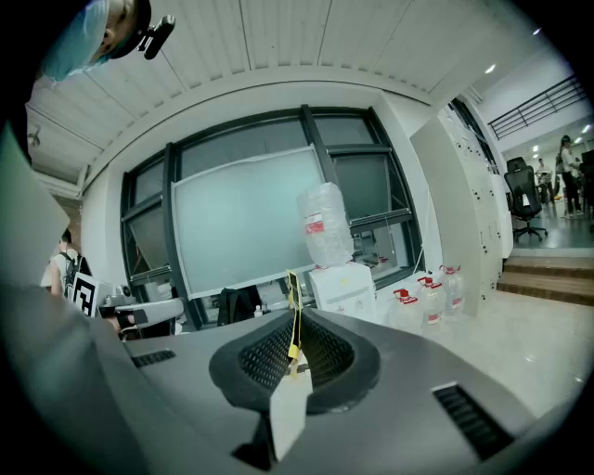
[request] What's the depth to point (202, 296)? Tell me briefly.
[reply] Maybe 1.21 m.
[request] From where this photo was taken, how far away is point (255, 186)? Tell me briefly.
[reply] 1.33 m.
[request] Point (380, 238) and point (201, 325): distance? Tell me briefly.
[reply] My estimate is 2.57 m.
[request] Answer this for the image: point (380, 238) closer to the camera than point (336, 172)? (Y/N)
[reply] N
